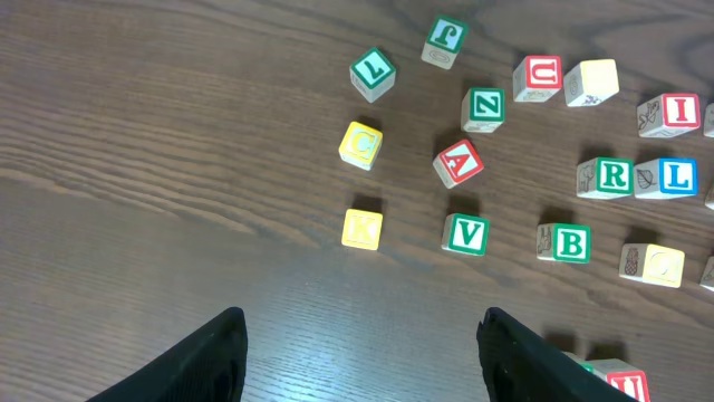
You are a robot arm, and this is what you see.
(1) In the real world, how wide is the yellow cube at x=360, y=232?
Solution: 1.2 in
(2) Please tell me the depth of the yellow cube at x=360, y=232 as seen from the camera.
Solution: 11.7 in
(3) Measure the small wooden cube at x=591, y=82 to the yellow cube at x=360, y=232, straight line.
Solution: 9.3 in
